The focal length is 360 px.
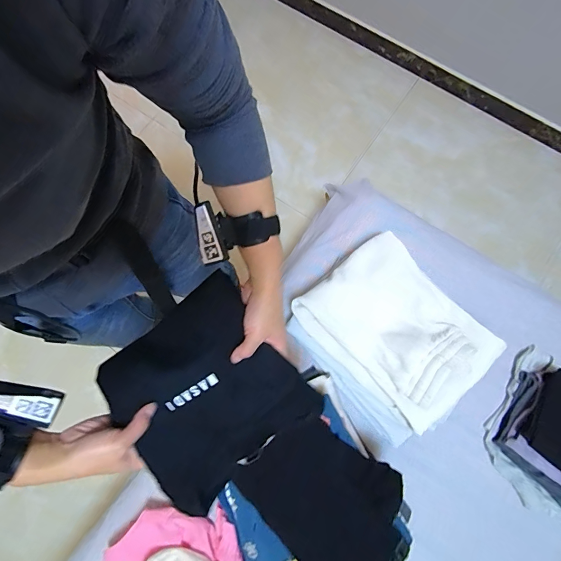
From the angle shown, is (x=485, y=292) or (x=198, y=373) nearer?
(x=198, y=373)

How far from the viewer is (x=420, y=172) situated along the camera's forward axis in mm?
1424

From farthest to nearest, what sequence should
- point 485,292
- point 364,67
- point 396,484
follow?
1. point 364,67
2. point 485,292
3. point 396,484

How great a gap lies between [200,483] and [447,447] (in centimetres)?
54.3

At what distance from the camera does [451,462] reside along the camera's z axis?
28.86 inches

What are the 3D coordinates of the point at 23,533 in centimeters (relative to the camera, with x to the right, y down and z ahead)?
(-84.3, 82.9, 117.7)

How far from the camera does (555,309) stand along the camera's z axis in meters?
0.806

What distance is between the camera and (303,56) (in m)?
1.660

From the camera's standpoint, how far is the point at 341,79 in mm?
1629

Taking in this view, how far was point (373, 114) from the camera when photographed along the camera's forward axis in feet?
5.201

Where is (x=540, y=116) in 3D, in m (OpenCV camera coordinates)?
(0.985, -0.622, 1.359)

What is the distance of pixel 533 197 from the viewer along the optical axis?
4.593ft

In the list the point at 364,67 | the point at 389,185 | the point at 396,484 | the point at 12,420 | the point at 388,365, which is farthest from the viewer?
the point at 364,67

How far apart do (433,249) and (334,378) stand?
40.8cm

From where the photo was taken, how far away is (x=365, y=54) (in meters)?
1.667

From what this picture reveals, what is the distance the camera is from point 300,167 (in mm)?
1509

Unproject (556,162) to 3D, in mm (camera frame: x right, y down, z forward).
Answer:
(1077, -460, 1401)

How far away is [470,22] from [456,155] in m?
0.479

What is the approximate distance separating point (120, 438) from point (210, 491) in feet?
0.465

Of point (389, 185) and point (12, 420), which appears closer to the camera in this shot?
point (12, 420)

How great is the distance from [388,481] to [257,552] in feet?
0.814

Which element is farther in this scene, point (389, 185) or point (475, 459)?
point (389, 185)

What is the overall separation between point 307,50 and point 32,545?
2234 millimetres
